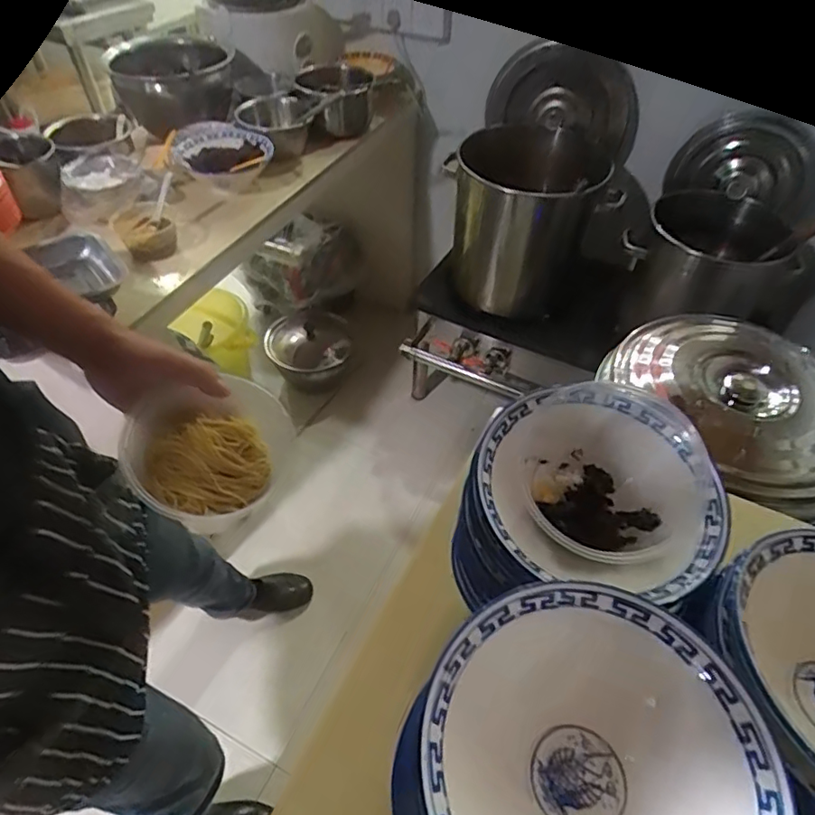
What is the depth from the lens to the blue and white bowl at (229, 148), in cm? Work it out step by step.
Edges: (171, 152), (273, 146)
Physical span parallel to the image plane ~ 21.5 cm
Span in pixels = sqrt((273 - 171)**2 + (152 - 146)**2) = 102 px
Focal length ~ 560 px
Depth = focal length * physical span / span in pixels = 560 * 21.5 / 102 = 118.0 cm
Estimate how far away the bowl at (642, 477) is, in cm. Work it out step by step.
Edges: (477, 489), (724, 491)
Physical span parallel to the image plane ~ 20.5 cm
Span in pixels = sqrt((724 - 477)**2 + (491 - 489)**2) = 247 px
Depth = focal length * physical span / span in pixels = 560 * 20.5 / 247 = 46.5 cm
